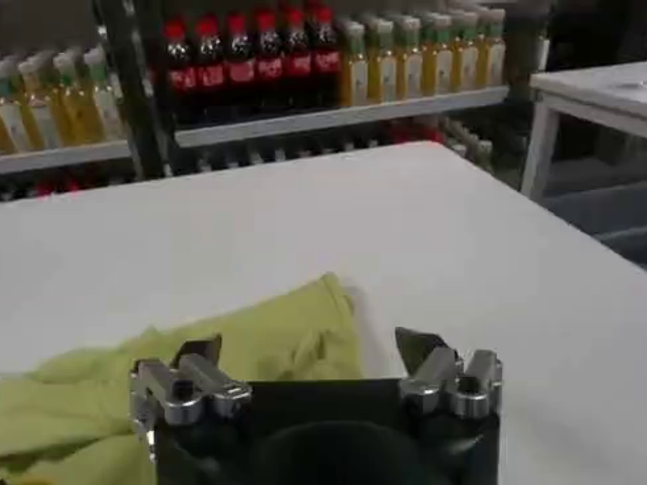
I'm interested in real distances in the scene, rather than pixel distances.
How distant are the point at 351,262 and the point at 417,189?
0.598 feet

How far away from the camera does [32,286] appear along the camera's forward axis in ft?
1.302

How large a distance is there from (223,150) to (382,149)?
737 millimetres

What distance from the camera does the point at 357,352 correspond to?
30.2cm

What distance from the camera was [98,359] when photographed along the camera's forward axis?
30.8 cm

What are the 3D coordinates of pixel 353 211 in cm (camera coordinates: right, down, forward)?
(3.3, -3.5, 49.8)

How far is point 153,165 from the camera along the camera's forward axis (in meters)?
1.009

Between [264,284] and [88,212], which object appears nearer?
[264,284]

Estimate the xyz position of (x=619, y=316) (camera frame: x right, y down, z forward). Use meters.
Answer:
(0.217, 0.055, 0.328)

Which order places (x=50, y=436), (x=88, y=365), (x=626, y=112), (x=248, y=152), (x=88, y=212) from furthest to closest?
(x=248, y=152) → (x=626, y=112) → (x=88, y=212) → (x=88, y=365) → (x=50, y=436)

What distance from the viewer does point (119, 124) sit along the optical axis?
1.047 metres

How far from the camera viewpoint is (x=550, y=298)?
351mm

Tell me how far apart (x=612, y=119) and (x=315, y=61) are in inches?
25.96

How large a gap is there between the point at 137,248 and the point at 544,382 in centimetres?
38.5

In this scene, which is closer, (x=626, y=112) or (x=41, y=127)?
(x=626, y=112)

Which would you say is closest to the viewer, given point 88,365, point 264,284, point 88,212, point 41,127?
point 88,365

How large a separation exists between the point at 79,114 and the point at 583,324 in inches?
43.90

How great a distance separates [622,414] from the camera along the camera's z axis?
0.837ft

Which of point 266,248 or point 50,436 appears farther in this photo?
point 266,248

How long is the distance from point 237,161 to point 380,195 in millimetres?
857

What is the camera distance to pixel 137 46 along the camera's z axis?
0.903m

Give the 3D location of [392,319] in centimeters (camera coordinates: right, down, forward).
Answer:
(5.2, 5.9, 33.6)

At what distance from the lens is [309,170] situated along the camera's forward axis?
61.3cm
